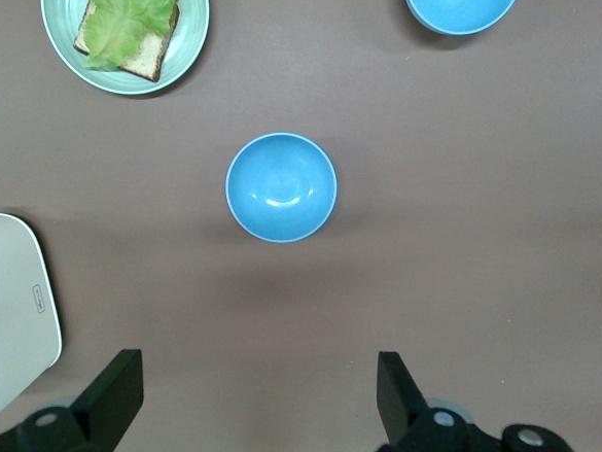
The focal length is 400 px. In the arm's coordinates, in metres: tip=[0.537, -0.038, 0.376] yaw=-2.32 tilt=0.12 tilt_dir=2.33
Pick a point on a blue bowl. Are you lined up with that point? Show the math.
Blue bowl: pixel (280, 188)
Spot straight below the gripper: (281, 197)
Error right in the image ≈ -0.001 m
Error up in the image ≈ 0.011 m
Image right, in the arm's axes = (cos(yaw), sin(yaw)) = (cos(-2.32), sin(-2.32)) = (-0.681, -0.732)
Image up, in the arm's axes = (-sin(yaw), cos(yaw)) = (0.732, -0.681)
Move = error right × image right + error up × image up = -0.001 × (-0.681, -0.732) + 0.011 × (0.732, -0.681) = (0.009, -0.007) m
Target = tip + move = (0.537, -0.038) + (0.009, -0.007) = (0.546, -0.045) m
Distance to move = √(0.009² + (-0.007)²) = 0.011 m
Lined up (within 0.02 m)? 0.011 < 0.02, so yes
